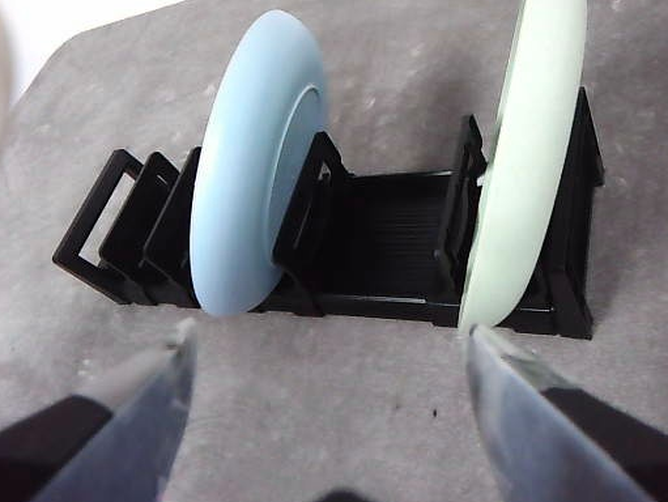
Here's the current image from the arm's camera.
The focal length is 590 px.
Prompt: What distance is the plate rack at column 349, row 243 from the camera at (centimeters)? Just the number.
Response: 44.3

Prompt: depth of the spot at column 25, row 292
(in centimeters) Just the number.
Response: 62.4

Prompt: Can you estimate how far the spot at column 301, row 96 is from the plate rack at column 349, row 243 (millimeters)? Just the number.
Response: 137

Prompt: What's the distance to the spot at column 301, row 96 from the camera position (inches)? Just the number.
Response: 13.4

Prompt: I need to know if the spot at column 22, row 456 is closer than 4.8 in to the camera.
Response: yes

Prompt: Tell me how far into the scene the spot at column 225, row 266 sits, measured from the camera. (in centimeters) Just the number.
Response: 32.2

